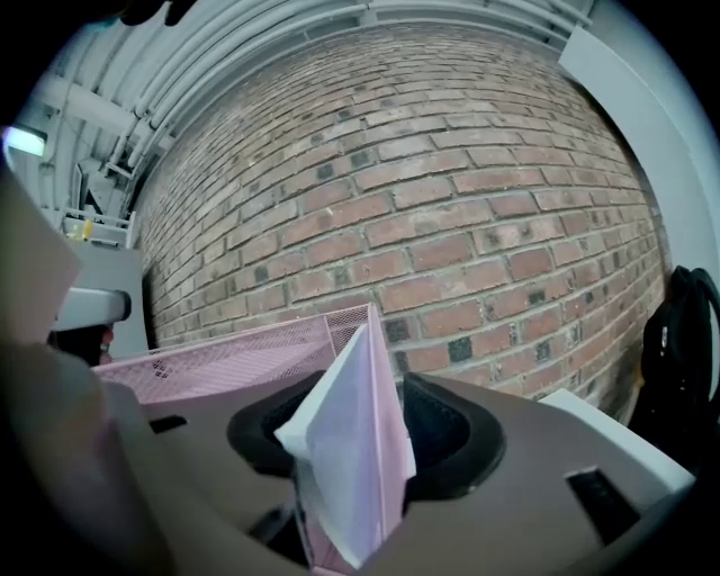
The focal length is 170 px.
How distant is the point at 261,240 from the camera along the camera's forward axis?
348mm

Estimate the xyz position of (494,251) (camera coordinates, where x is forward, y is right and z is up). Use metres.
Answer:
(0.254, 0.234, 0.067)

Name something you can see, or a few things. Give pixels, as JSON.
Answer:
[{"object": "notebook", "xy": [336, 450]}]

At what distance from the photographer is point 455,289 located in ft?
0.879

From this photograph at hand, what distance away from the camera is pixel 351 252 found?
305mm

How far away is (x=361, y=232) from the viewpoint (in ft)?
0.992

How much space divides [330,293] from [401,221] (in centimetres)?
18.4

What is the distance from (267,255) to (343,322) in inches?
8.92

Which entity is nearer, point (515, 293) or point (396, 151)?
point (515, 293)

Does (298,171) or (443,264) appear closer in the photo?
(443,264)

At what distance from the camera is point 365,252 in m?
0.301

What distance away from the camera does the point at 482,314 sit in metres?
0.257

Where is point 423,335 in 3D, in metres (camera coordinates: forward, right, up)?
(0.276, 0.104, -0.080)

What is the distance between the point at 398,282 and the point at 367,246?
85 millimetres

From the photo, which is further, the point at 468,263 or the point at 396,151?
the point at 396,151

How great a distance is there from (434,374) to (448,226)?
0.857ft

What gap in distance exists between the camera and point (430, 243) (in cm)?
27.8

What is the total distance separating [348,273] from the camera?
306mm
